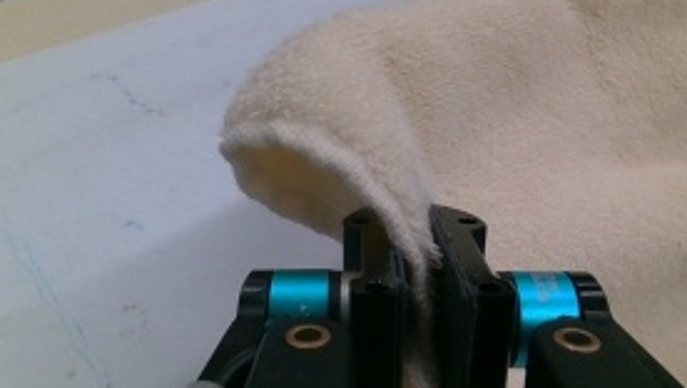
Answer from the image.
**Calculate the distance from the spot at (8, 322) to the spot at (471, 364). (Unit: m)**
0.158

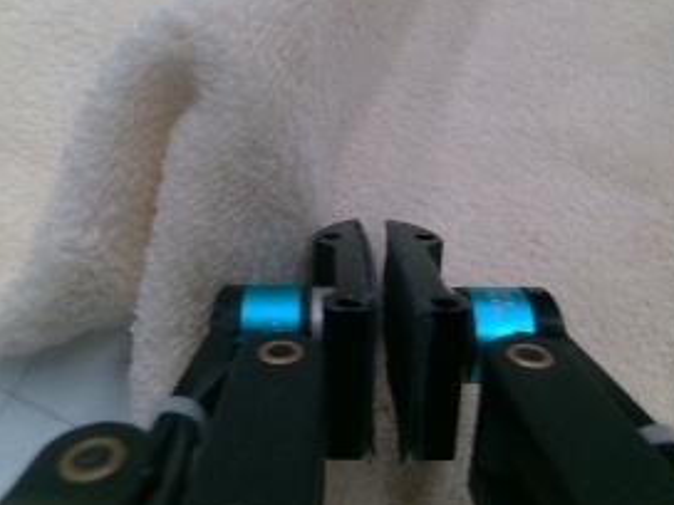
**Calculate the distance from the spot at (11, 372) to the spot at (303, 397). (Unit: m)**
0.072

